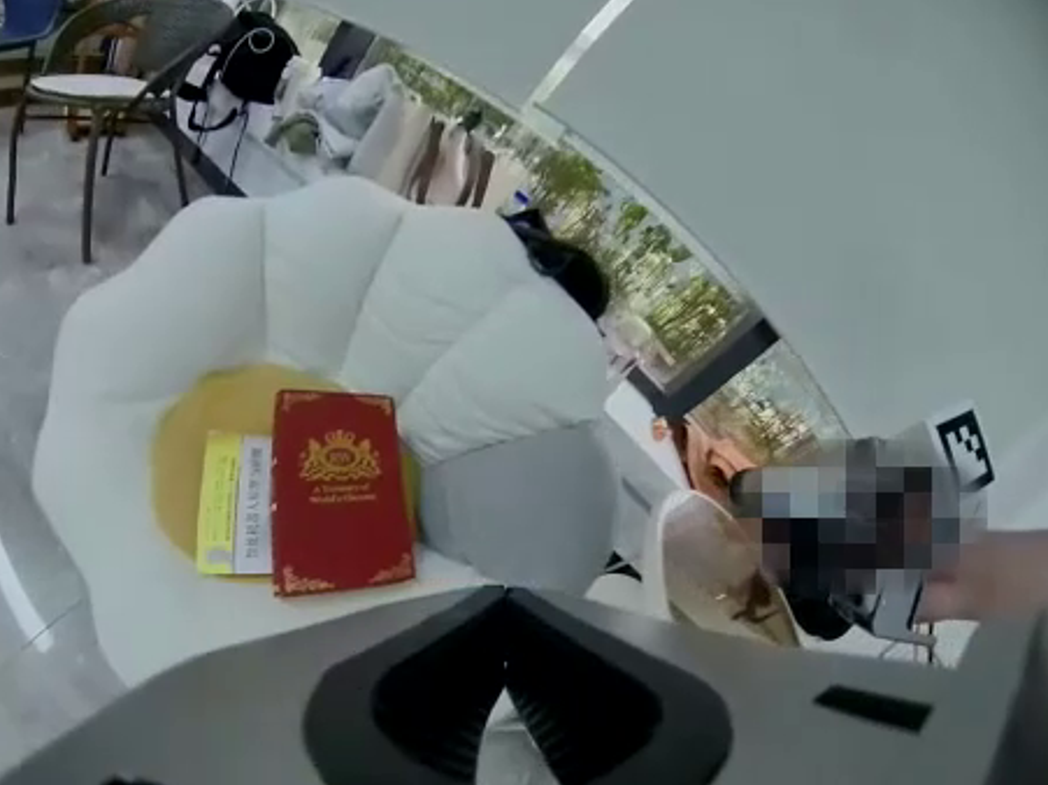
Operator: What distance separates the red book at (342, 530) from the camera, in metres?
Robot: The distance between the lens and the red book at (342, 530) is 0.410 metres.
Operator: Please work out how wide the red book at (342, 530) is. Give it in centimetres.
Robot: The width of the red book at (342, 530) is 16.8 centimetres.
